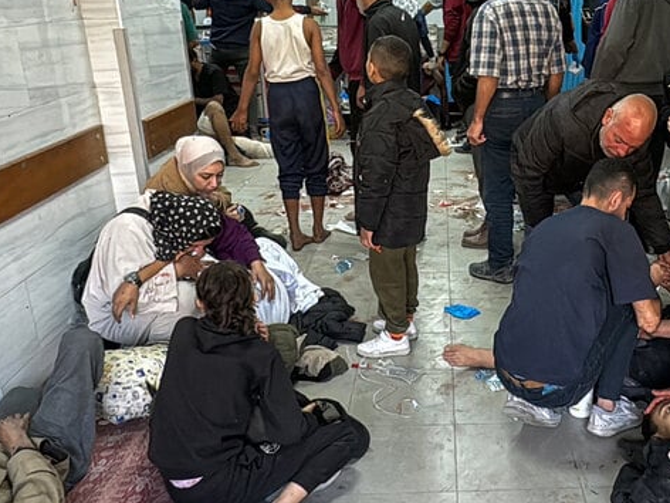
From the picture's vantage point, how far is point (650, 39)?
147 inches

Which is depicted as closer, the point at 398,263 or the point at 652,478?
the point at 652,478

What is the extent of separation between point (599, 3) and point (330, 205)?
2499 millimetres

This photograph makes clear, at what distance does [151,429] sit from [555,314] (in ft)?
4.57

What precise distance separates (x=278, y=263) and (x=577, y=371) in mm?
1698

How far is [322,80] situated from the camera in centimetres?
488

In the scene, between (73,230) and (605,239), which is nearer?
(605,239)

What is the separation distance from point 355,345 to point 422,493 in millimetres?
1210

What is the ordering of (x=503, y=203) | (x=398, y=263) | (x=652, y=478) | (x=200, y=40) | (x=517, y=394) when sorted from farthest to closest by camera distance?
(x=200, y=40) > (x=503, y=203) > (x=398, y=263) > (x=517, y=394) > (x=652, y=478)

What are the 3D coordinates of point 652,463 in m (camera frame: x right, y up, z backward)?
(1.02, -0.68, -2.33)

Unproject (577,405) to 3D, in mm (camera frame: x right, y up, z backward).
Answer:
(961, -611, -2926)

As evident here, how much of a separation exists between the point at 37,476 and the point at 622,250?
6.62 feet

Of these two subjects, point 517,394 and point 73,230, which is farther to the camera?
point 73,230

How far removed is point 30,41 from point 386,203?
1.58 meters

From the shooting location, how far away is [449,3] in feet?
21.2

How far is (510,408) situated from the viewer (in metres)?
3.00

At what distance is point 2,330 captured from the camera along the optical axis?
3.04 m

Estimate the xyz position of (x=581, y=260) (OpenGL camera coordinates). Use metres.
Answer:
(0.84, -0.03, -2.54)

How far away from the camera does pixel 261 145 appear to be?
7.44 metres

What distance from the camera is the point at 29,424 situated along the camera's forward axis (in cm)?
280

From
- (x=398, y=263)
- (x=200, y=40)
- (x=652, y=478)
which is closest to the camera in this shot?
(x=652, y=478)

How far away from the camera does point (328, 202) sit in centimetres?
613

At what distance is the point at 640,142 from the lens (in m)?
3.02
